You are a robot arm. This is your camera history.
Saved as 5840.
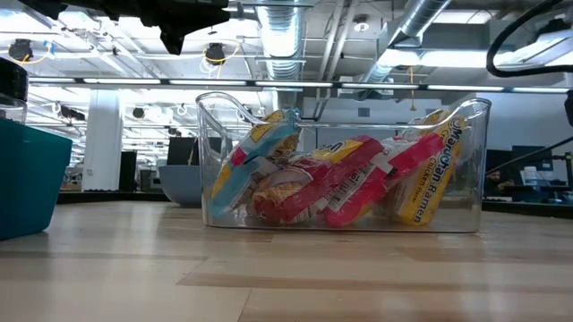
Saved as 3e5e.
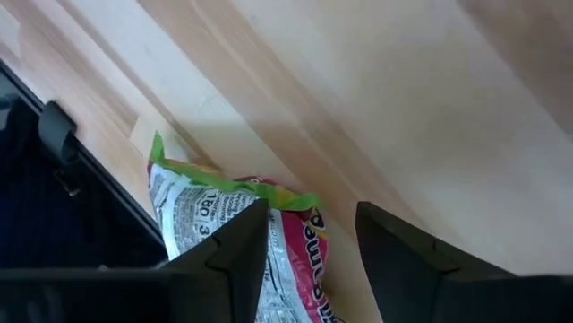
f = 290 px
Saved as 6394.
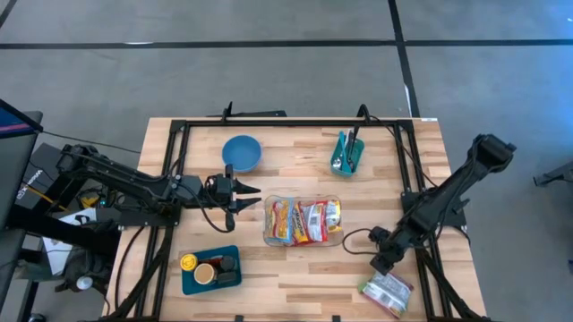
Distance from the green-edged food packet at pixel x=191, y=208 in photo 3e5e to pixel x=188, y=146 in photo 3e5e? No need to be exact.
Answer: Approximately 5 cm
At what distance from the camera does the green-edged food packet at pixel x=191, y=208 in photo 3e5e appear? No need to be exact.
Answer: Approximately 13 cm
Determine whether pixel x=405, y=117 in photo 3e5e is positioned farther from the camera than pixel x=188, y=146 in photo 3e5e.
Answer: Nope
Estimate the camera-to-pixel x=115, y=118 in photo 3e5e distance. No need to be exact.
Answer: Approximately 19 cm
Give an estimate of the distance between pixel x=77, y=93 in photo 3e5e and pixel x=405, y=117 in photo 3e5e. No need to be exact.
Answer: Approximately 21 cm
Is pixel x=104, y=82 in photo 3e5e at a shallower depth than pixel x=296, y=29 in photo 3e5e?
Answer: Nope
